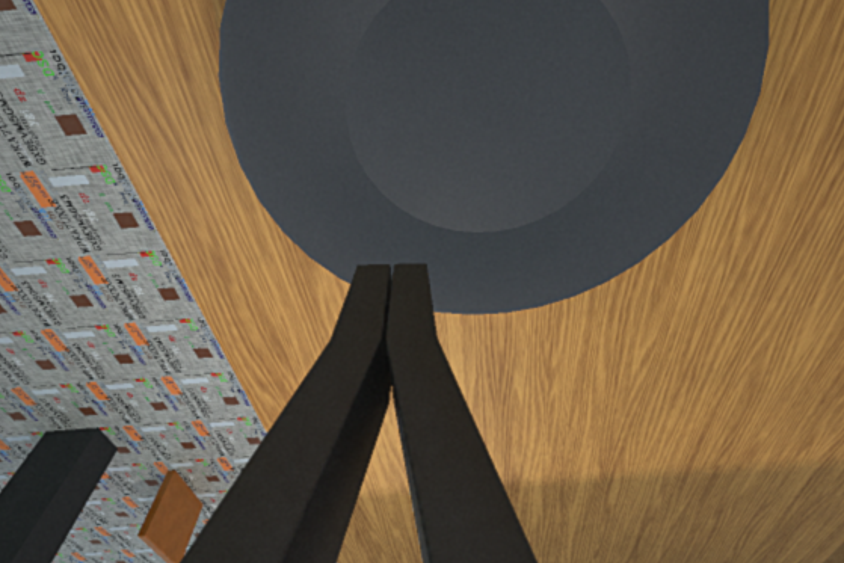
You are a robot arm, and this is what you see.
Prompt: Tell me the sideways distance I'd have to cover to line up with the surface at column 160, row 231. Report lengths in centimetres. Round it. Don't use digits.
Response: fourteen centimetres left

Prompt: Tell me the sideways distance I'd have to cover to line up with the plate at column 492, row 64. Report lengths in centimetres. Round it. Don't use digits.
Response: four centimetres right

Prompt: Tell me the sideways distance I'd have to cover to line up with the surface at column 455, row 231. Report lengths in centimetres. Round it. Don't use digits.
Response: two centimetres right

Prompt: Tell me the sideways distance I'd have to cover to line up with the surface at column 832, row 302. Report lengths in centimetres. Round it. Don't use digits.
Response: twenty-six centimetres right

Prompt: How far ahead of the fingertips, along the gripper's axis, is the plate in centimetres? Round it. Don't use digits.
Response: twelve centimetres

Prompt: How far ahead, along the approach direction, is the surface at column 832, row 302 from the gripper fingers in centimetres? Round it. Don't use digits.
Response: thirteen centimetres

